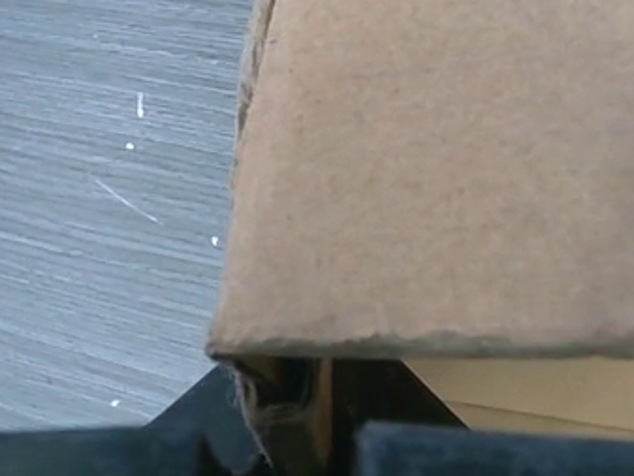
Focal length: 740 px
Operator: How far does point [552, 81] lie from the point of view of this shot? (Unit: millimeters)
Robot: 74 millimeters
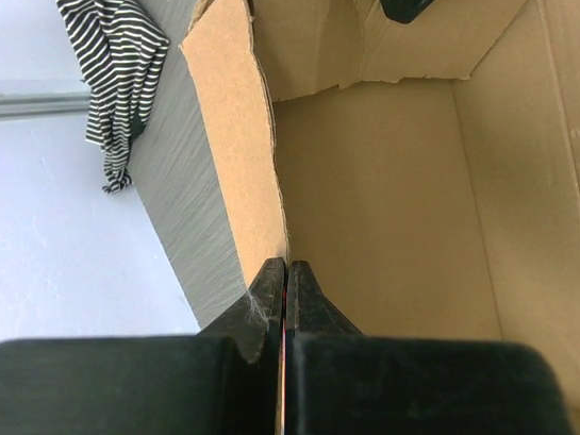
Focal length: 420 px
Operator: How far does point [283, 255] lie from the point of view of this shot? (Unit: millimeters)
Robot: 149 millimeters
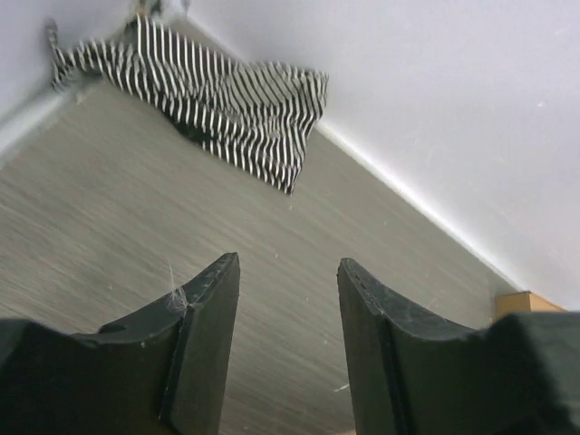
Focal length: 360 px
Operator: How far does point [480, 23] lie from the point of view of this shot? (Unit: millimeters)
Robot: 394 millimeters
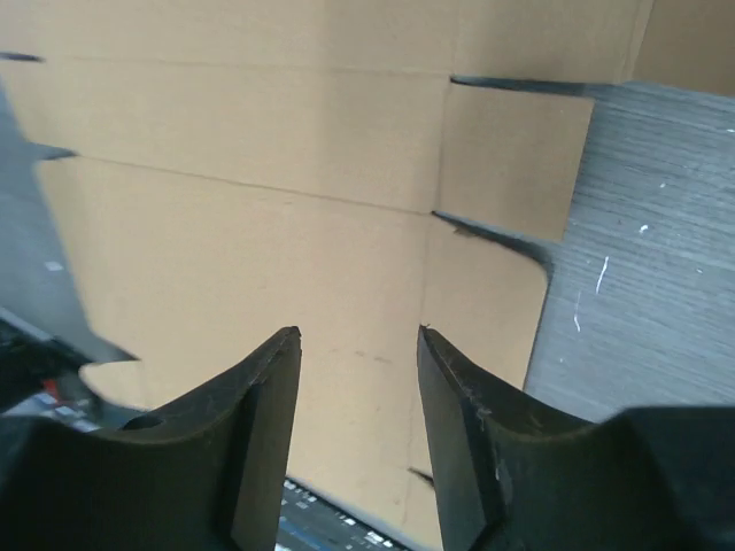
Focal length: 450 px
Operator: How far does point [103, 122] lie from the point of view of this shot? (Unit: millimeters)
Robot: 285 millimeters
